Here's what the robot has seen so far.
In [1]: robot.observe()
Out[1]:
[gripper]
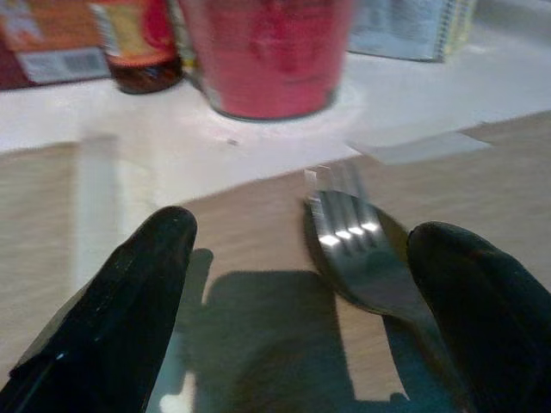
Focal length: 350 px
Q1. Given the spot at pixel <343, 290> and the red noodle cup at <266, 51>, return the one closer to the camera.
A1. the spot at pixel <343, 290>

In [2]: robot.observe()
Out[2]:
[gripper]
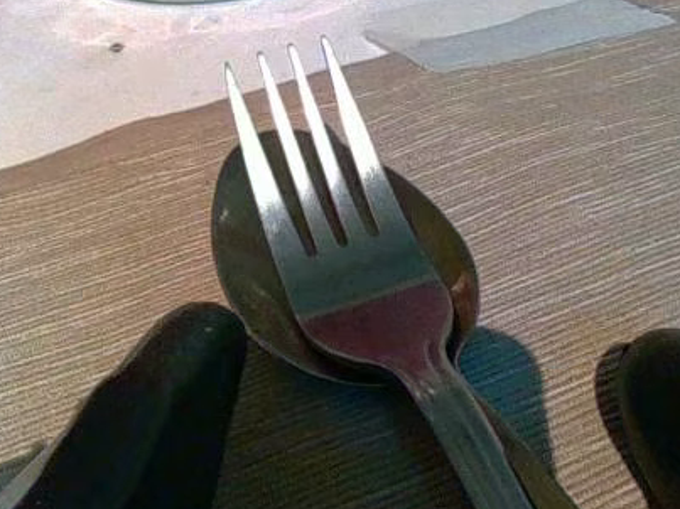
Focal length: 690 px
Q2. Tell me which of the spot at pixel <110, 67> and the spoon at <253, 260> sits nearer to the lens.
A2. the spoon at <253, 260>

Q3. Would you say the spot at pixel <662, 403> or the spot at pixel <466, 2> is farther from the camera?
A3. the spot at pixel <466, 2>

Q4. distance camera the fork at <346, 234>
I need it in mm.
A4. 119 mm

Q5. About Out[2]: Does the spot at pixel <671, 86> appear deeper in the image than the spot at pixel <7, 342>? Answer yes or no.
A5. yes

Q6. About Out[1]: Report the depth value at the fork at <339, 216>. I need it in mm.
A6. 150 mm

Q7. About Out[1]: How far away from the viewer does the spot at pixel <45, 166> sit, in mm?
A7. 214 mm

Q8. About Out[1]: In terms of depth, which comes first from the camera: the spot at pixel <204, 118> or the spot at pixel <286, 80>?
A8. the spot at pixel <286, 80>

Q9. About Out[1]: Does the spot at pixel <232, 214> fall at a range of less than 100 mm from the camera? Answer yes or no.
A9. no

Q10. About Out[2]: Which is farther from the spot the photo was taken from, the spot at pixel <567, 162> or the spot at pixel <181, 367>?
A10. the spot at pixel <567, 162>

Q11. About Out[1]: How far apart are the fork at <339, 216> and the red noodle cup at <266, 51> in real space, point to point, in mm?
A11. 113 mm

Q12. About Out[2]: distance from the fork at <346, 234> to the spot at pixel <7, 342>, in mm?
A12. 64 mm

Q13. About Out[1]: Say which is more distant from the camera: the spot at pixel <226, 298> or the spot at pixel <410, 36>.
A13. the spot at pixel <410, 36>

